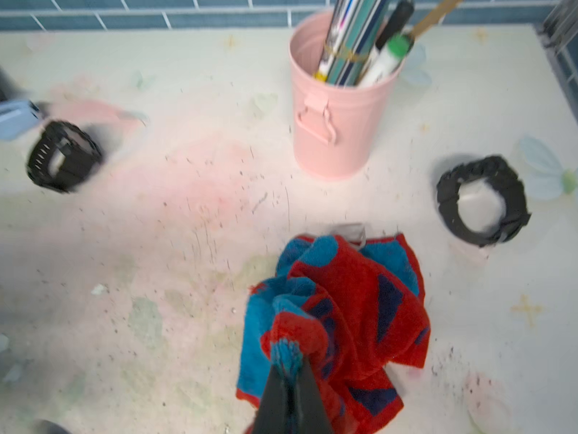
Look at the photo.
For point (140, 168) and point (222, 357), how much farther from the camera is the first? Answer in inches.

3.7 in

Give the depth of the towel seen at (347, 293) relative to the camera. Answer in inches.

7.4 in

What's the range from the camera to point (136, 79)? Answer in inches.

15.6 in

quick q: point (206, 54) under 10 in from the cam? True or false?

False

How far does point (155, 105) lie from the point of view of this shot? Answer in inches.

14.5 in

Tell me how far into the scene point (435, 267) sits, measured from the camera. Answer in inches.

10.0 in

